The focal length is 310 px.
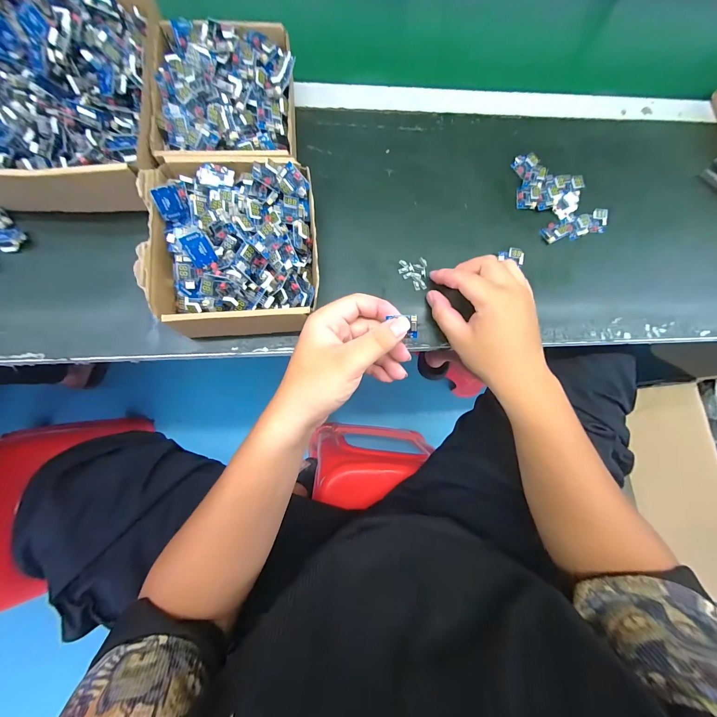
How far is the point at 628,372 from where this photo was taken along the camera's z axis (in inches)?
17.23

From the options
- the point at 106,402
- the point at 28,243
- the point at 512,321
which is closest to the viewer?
the point at 512,321

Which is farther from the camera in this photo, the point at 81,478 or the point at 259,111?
the point at 81,478

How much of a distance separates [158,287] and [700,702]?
456 millimetres

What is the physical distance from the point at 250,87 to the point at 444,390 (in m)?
0.851

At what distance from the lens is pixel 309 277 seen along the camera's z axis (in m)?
0.324

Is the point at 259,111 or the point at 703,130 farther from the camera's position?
the point at 703,130

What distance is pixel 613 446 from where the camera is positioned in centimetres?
41.0

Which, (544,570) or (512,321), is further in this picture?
(544,570)

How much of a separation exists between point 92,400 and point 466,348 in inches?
51.24

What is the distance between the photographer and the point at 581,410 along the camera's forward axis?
1.341ft

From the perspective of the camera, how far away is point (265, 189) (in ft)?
1.012

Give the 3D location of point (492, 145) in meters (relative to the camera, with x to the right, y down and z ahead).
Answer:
(0.172, -0.273, 0.402)

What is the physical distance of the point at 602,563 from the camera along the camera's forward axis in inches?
11.78

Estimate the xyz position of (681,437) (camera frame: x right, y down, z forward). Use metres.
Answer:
(0.765, 0.187, 0.745)

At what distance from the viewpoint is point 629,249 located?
405 millimetres

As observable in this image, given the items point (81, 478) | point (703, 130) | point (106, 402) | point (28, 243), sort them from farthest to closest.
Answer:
point (106, 402) → point (703, 130) → point (81, 478) → point (28, 243)

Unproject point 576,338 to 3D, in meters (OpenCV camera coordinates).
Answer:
(0.254, -0.024, 0.366)

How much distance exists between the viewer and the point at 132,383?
3.916ft

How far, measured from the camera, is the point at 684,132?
0.433 m

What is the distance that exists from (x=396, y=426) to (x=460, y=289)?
32.34 inches

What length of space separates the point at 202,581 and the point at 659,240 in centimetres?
66.0

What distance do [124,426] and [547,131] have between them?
1245 mm
